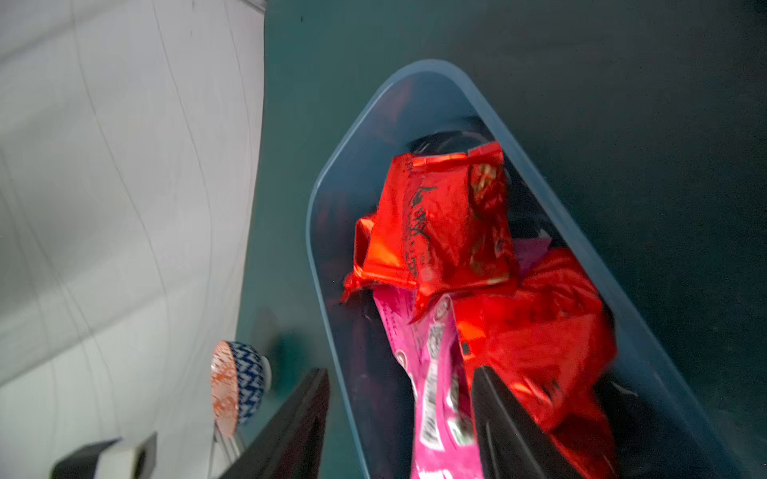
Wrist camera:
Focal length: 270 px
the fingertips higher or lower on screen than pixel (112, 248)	lower
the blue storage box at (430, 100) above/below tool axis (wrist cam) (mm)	84 up
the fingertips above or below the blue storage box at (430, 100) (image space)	below
